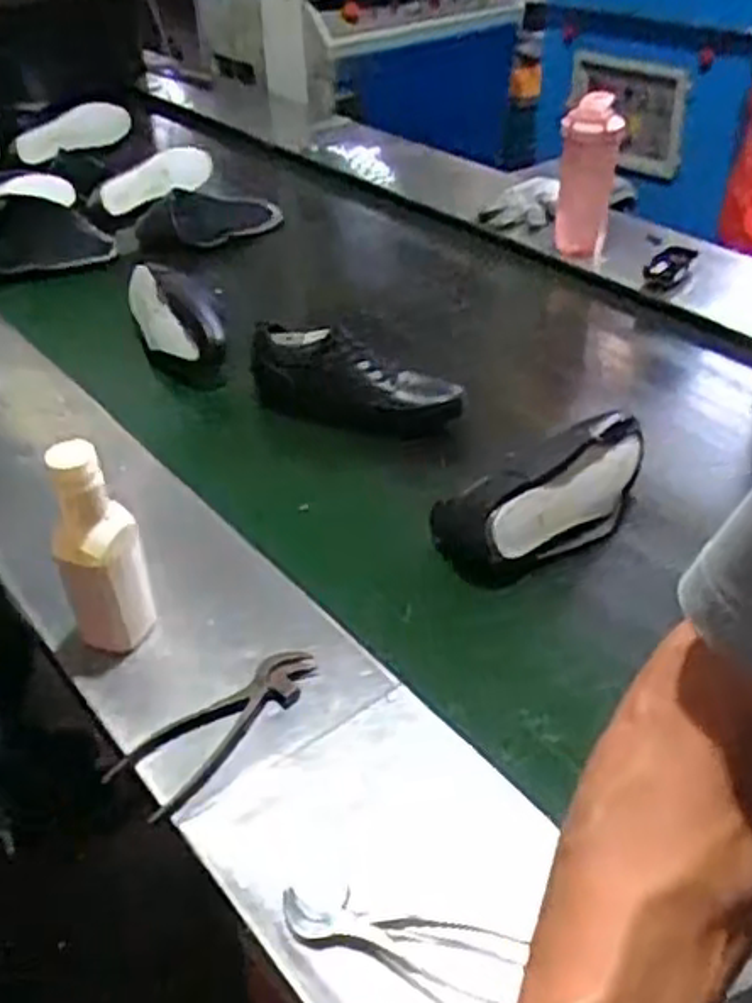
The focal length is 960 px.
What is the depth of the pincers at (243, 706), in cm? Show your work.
Opposite edges: (152, 814), (316, 668)
True size across the line of sight ≈ 18.3 cm
Size in pixels = sqrt((316 - 152)^2 + (814 - 668)^2) = 220 px
Depth = focal length * true size / size in pixels = 960 * 18.3 / 220 = 79.9 cm
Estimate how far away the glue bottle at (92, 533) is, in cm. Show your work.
Opposite edges: (71, 438), (124, 654)
True size across the line of sight ≈ 19.5 cm
Size in pixels = sqrt((124 - 71)^2 + (654 - 438)^2) = 222 px
Depth = focal length * true size / size in pixels = 960 * 19.5 / 222 = 84.3 cm
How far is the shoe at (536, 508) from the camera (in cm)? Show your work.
Opposite edges: (437, 548), (644, 445)
True size across the line of sight ≈ 24.2 cm
Size in pixels = sqrt((644 - 437)^2 + (548 - 445)^2) = 231 px
Depth = focal length * true size / size in pixels = 960 * 24.2 / 231 = 100.6 cm
